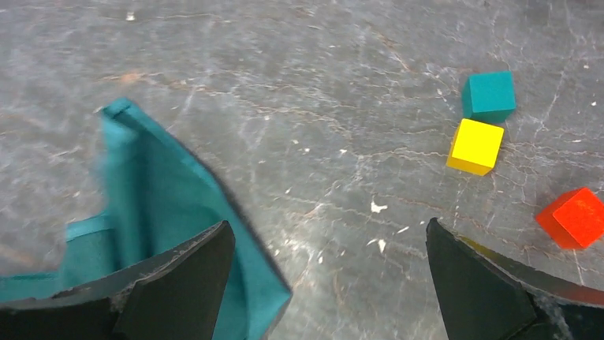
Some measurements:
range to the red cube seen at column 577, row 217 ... 18.6 centimeters
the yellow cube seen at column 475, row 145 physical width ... 2.6 centimeters
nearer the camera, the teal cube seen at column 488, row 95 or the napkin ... the teal cube
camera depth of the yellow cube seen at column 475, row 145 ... 20.1 centimeters
